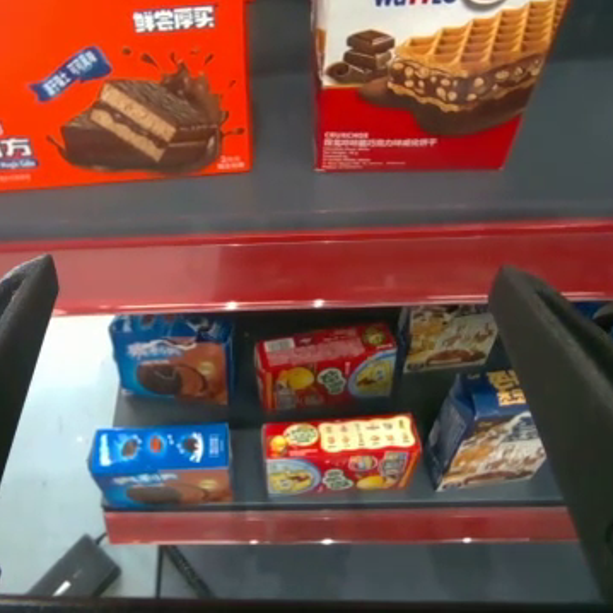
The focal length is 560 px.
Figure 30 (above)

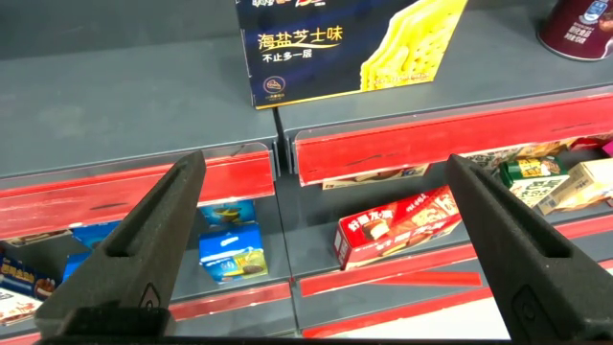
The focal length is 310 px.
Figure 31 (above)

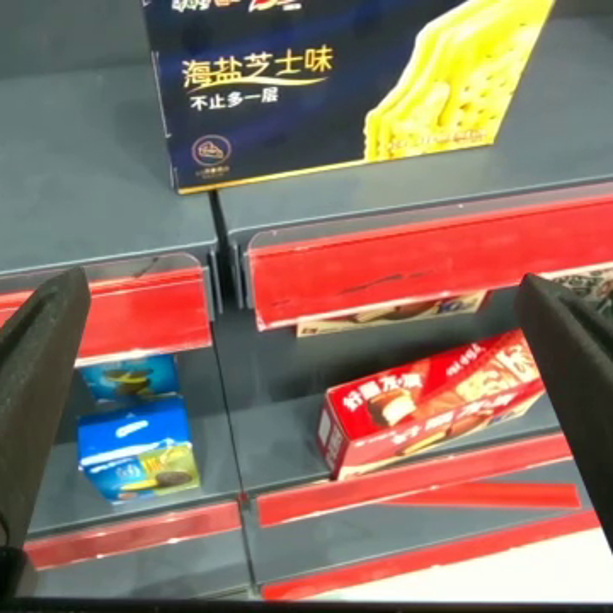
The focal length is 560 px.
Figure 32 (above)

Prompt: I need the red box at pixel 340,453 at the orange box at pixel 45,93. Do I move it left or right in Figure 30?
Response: Left.

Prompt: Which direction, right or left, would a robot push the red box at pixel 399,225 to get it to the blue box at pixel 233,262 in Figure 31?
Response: Left.

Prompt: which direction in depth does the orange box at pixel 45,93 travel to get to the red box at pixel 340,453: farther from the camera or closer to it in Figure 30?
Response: Farther.

